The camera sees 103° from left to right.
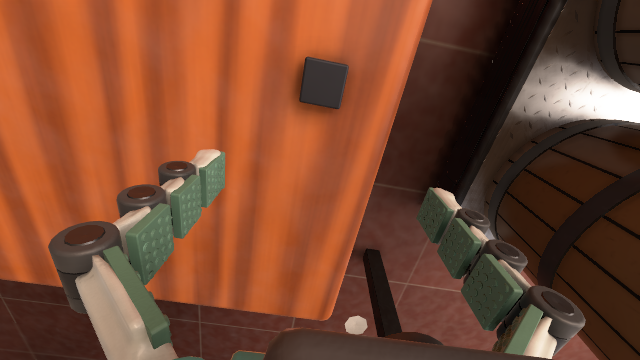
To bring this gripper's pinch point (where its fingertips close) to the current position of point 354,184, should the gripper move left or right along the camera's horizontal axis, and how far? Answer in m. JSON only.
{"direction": "right", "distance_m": 0.031}

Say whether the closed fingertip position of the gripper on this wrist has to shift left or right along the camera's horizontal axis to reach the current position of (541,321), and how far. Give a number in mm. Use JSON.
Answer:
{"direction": "right", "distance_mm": 62}

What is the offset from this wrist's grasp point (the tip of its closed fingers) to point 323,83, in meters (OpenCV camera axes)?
(-0.001, -0.079, 0.049)

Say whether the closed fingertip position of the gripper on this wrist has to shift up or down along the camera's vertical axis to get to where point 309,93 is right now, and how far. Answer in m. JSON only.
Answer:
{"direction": "up", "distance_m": 0.072}

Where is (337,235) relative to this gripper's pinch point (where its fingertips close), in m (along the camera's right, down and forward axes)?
(0.016, 0.058, 0.135)

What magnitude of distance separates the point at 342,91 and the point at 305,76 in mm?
31

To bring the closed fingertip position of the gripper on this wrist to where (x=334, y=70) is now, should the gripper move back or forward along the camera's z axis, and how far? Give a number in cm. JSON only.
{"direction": "forward", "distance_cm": 4.5}

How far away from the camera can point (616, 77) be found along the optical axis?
0.48 metres

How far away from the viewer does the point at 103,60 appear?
0.676ft

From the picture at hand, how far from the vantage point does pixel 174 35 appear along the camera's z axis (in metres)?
0.20

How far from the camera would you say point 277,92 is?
21.6cm

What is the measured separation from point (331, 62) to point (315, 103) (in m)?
0.03

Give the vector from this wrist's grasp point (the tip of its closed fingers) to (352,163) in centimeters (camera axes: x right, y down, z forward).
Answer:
(2.7, -2.0, 9.5)

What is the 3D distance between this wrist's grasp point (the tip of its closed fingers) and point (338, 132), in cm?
9.5

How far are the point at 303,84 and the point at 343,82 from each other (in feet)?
0.10

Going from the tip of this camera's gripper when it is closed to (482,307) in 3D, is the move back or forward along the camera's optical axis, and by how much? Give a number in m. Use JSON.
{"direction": "back", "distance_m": 0.053}

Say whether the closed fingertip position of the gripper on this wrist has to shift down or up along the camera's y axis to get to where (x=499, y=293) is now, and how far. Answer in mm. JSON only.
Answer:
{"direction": "down", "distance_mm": 36}

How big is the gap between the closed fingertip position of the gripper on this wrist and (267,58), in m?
0.12

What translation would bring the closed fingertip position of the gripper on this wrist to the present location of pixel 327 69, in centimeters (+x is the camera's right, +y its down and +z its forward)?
(0.2, -8.8, 4.5)

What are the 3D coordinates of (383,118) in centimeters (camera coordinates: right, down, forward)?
(5.6, -5.4, 22.5)
